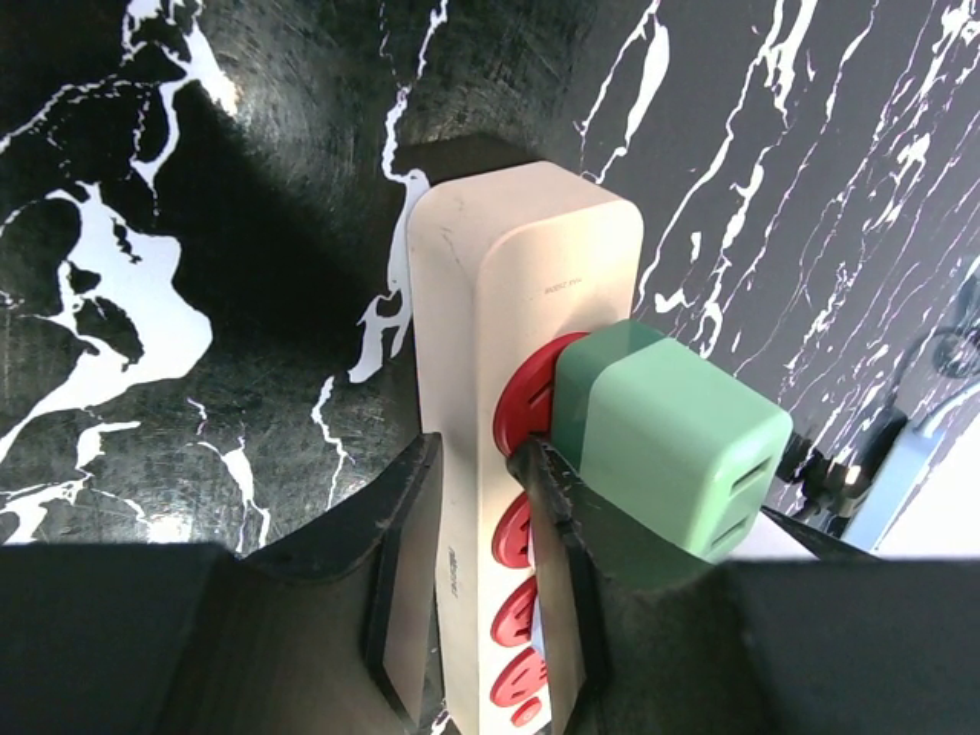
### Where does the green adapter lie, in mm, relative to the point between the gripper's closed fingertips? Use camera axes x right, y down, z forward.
35, -7, -35

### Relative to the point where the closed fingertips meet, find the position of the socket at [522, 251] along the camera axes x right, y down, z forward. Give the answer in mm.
8, -43, -31

